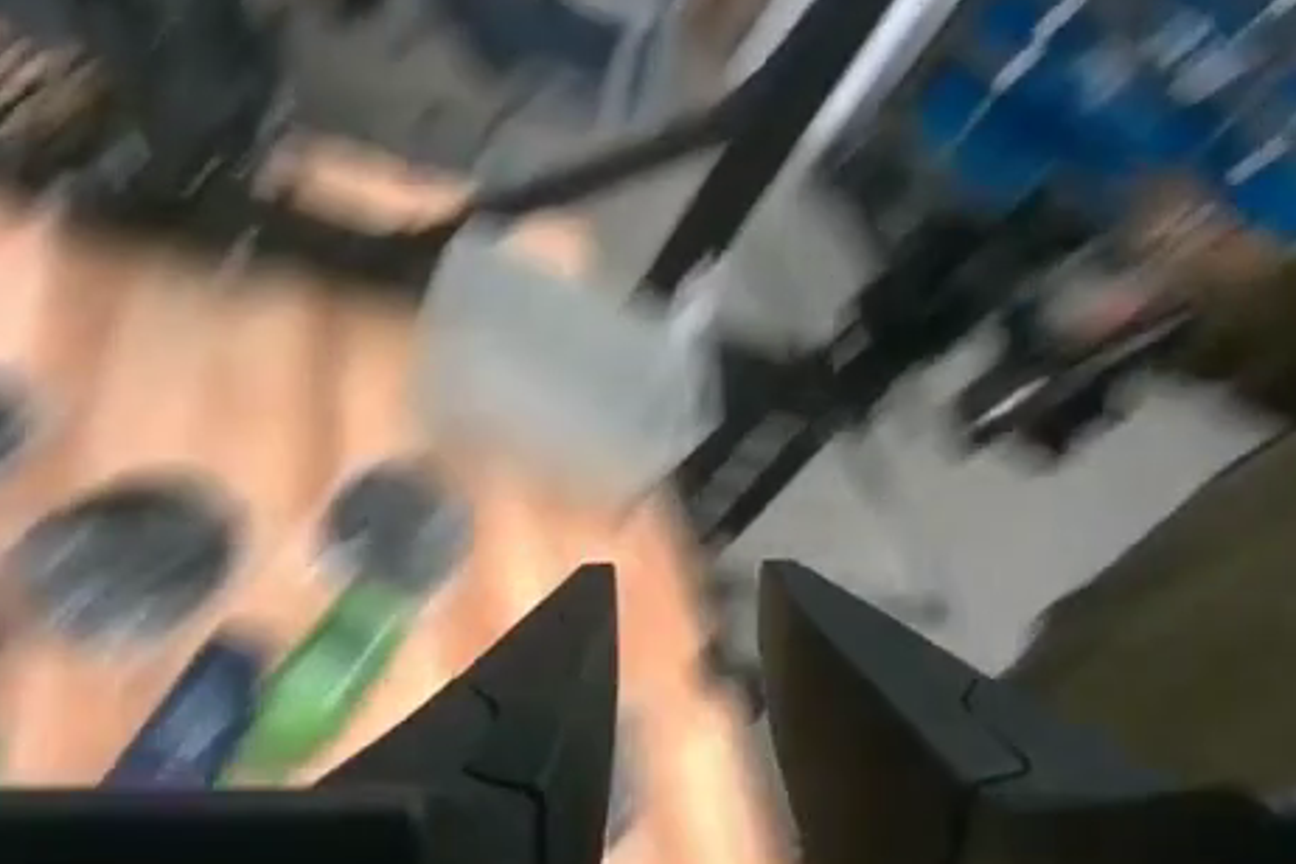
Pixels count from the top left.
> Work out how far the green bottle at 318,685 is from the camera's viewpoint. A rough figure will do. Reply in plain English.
Looks like 0.40 m.
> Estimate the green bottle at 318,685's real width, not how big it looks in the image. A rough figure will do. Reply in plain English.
About 0.04 m, judging by the image.
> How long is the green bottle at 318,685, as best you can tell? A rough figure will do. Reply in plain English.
0.10 m or so.
